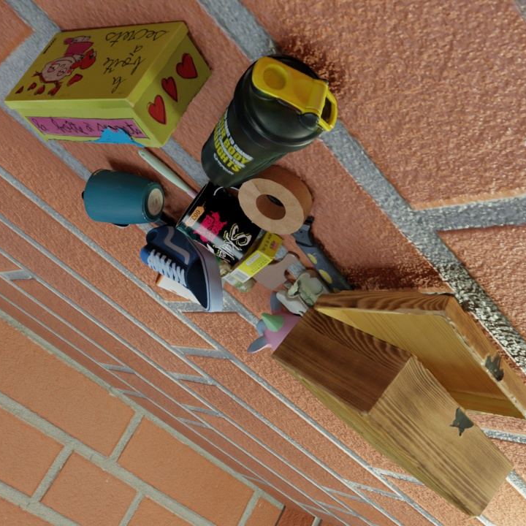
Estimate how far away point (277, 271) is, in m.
1.077
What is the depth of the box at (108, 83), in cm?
76.2
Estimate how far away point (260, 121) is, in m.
0.672
